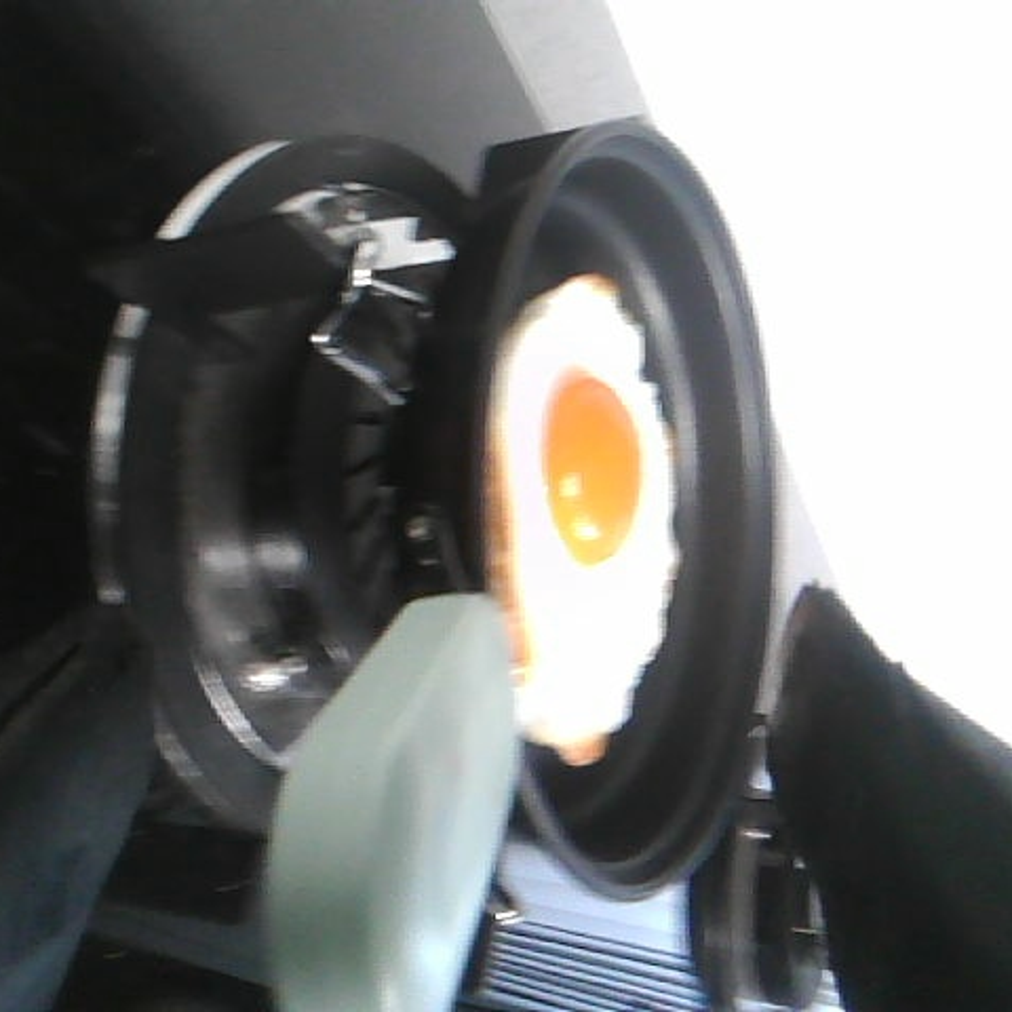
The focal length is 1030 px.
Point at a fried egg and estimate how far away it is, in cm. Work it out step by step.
Position in the image: (582, 553)
Opposite edges: (567, 284), (594, 760)
Span in the image = √((594 - 567)² + (760 - 284)²) = 477 px
Actual span ≈ 11.3 cm
Distance from the camera = focal length × actual span / span in the image = 1030 × 11.3 / 477 = 24.4 cm
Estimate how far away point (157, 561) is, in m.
0.20
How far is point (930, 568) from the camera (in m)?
0.77
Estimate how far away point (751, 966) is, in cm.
52.3
